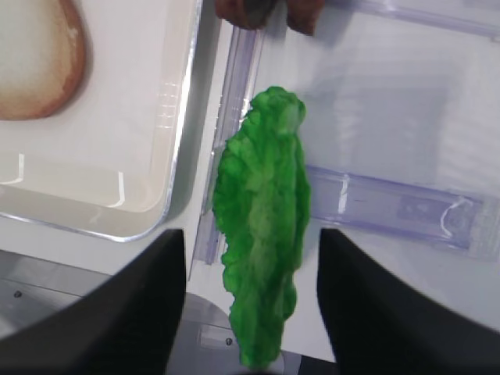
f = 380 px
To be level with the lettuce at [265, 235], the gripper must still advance 24 millimeters.
